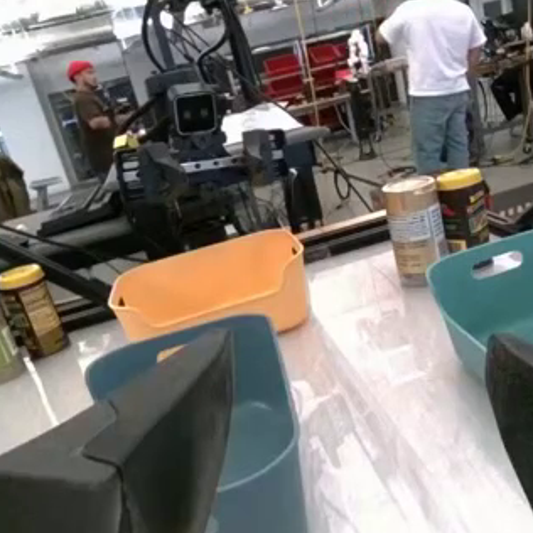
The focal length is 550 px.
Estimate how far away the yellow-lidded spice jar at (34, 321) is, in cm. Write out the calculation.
Actual span ~ 11.1 cm
Edges: (16, 269), (47, 355)
Apparent span = sqrt((47 - 16)**2 + (355 - 269)**2) = 91 px
Depth = focal length * actual span / apparent span = 550 * 11.1 / 91 = 67.1 cm
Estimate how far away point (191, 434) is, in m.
0.079
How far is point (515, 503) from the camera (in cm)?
28.8
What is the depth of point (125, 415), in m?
0.068
